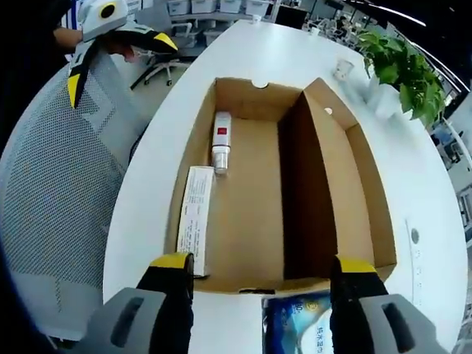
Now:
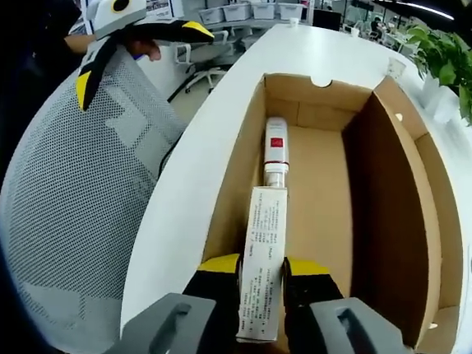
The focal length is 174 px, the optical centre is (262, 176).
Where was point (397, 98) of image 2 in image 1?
[326, 96]
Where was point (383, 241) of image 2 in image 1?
[304, 203]
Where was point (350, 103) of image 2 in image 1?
[284, 100]
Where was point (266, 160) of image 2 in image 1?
[213, 144]
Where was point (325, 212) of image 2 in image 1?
[259, 184]
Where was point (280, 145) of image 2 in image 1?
[225, 133]
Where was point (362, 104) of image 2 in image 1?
[293, 100]
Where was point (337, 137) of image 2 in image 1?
[273, 126]
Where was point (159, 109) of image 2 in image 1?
[128, 103]
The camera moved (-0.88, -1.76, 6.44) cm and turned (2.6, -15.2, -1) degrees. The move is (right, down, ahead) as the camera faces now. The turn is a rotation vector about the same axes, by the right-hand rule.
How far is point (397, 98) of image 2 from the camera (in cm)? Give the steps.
In image 1: (326, 96)
Lens distortion: too large to triangulate
Estimated depth ~ 18.2 cm
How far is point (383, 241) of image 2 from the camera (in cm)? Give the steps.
In image 1: (304, 203)
Lens distortion: too large to triangulate
Estimated depth ~ 13.0 cm
